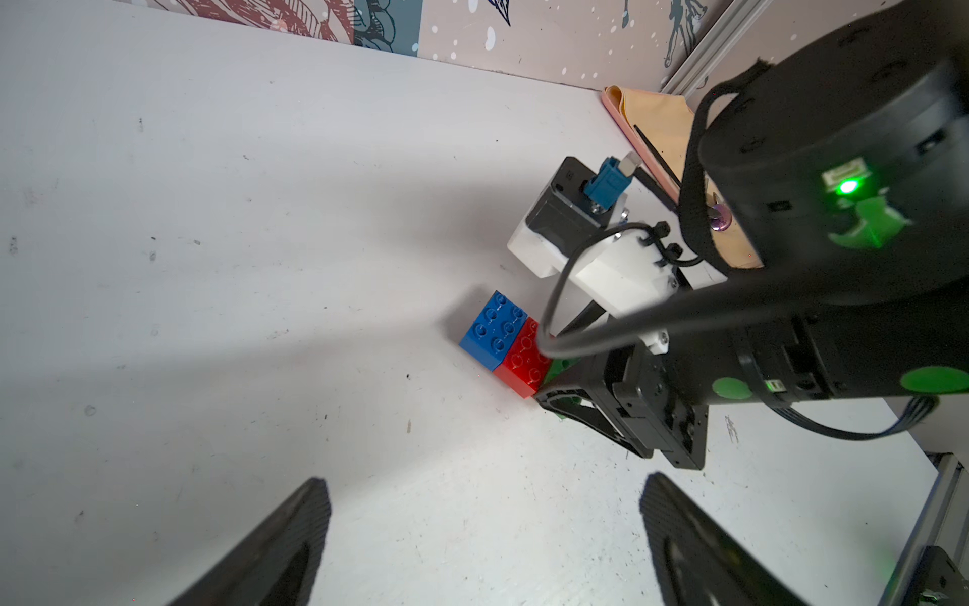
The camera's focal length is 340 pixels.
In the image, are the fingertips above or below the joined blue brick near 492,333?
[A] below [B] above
[A]
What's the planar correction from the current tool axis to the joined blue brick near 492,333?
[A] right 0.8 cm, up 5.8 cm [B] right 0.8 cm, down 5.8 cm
[B]
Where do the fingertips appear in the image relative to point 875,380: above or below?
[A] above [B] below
[B]
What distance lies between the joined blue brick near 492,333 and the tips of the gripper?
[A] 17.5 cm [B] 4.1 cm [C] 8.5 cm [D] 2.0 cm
[A]
